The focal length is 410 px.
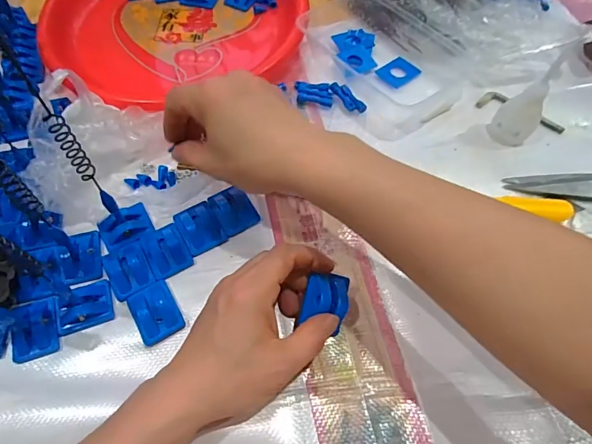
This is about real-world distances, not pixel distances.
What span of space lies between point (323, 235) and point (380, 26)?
27.5 cm

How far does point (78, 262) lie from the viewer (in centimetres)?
32.4

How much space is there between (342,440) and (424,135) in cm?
28.2

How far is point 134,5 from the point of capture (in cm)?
48.9

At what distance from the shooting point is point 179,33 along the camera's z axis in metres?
0.472

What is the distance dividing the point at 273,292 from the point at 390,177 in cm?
10.3

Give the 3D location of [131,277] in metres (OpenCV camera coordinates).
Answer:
(-0.134, 0.045, 0.324)

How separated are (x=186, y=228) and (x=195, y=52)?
0.765ft

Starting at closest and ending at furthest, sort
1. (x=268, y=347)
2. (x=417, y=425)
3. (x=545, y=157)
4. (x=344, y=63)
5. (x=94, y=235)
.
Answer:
(x=268, y=347)
(x=417, y=425)
(x=94, y=235)
(x=545, y=157)
(x=344, y=63)

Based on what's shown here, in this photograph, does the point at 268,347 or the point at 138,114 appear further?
the point at 138,114

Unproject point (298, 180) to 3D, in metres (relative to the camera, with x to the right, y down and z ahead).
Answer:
(0.000, -0.025, 0.247)

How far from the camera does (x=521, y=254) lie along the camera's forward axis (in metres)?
0.209

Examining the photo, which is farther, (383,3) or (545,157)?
(383,3)

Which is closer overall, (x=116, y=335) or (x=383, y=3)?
(x=116, y=335)

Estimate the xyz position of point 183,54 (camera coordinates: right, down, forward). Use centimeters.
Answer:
(-13.1, -19.4, 45.8)

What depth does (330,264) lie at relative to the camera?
0.304 m

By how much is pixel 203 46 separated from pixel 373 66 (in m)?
0.196

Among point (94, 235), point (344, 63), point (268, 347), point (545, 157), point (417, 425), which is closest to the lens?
point (268, 347)

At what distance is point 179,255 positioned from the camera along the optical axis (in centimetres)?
33.8

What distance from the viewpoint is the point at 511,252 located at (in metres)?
0.211

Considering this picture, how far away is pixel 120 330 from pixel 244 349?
0.122m

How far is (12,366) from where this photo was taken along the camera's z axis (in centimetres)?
29.3

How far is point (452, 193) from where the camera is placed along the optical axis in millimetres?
234
